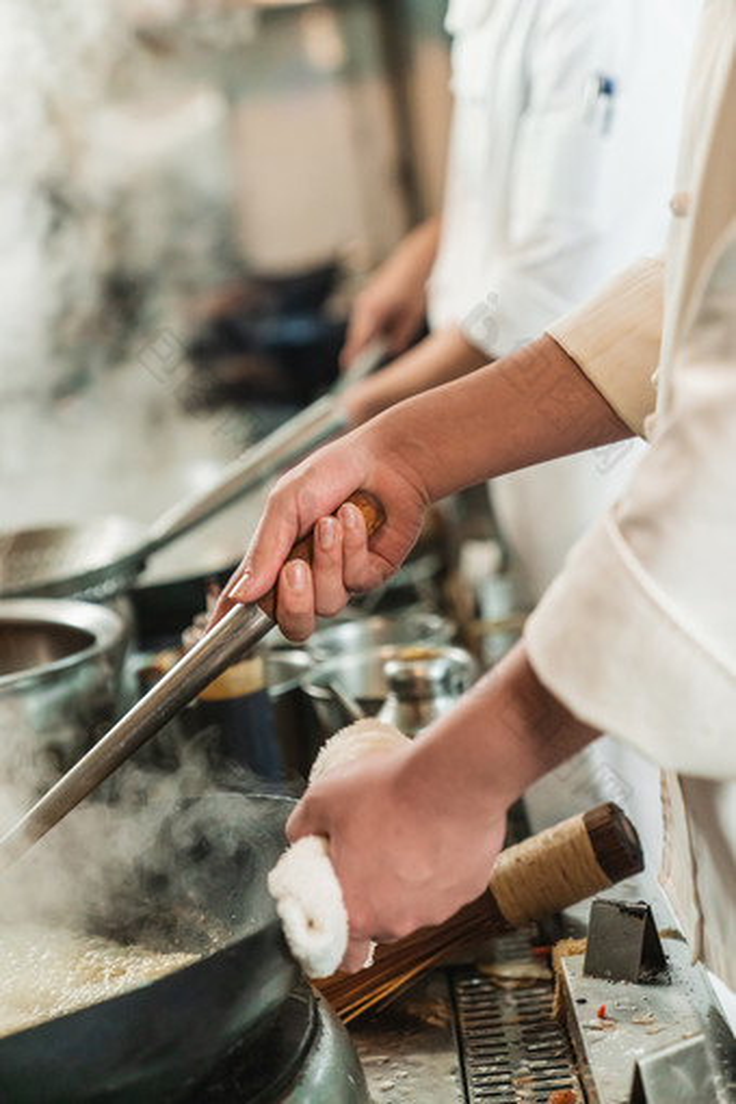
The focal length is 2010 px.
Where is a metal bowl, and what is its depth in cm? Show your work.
Location: (382, 633)
Endpoints: (306, 646), (451, 624)
Span in the image = √((451 − 306)² + (646 − 624)²) = 147 px
True span ≈ 13.2 cm
Depth = focal length × true span / span in the image = 2010 × 13.2 / 147 = 180.5 cm
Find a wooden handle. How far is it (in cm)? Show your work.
Location: (566, 864)
Endpoints: (494, 901), (635, 830)
Span in the image = √((635 − 494)² + (901 − 830)²) = 158 px
True span ≈ 10.1 cm
Depth = focal length × true span / span in the image = 2010 × 10.1 / 158 = 128.5 cm
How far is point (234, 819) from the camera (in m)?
1.19
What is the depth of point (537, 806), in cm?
150.9
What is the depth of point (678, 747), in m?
1.01
